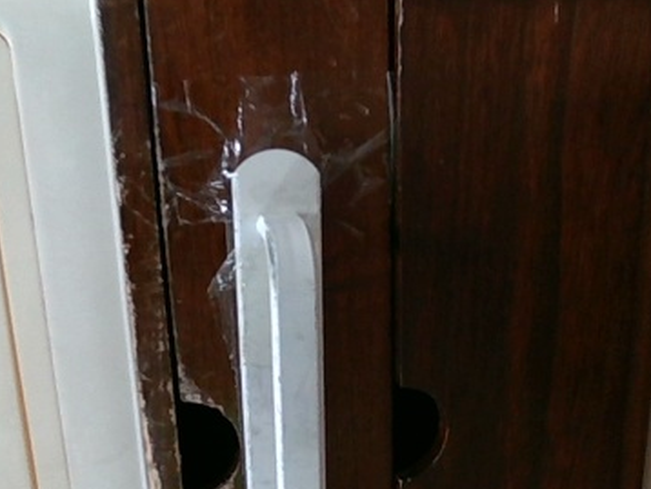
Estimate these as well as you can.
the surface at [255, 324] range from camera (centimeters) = 24.3
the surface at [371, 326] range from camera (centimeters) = 26.5
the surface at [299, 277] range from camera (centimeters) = 21.9
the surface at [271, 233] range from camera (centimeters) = 22.3
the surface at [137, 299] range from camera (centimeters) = 24.2
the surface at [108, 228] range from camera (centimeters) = 24.3
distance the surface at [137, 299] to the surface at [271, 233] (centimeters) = 5.6
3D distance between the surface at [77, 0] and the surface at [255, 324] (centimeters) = 11.9
